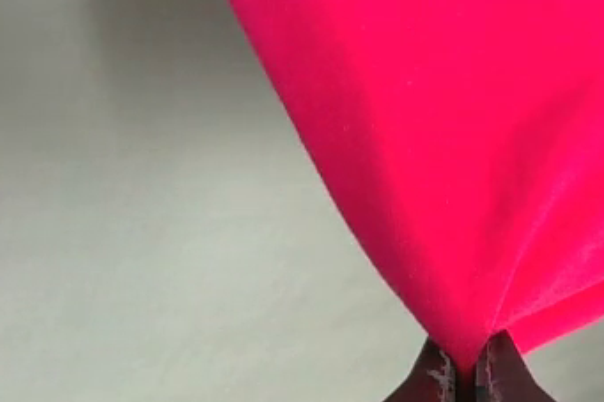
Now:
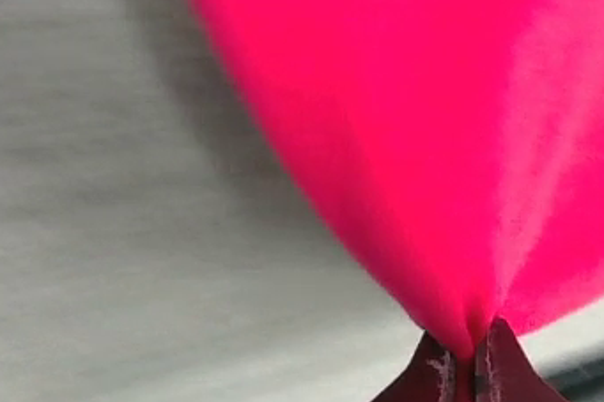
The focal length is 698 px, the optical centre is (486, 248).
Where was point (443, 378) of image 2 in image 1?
on the gripper
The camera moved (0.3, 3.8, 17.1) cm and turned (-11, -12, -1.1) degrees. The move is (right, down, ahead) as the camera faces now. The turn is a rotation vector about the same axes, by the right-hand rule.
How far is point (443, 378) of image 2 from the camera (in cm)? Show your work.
Match in image 1: it moves with the camera, so can't triangulate
Depth ≈ 10.6 cm
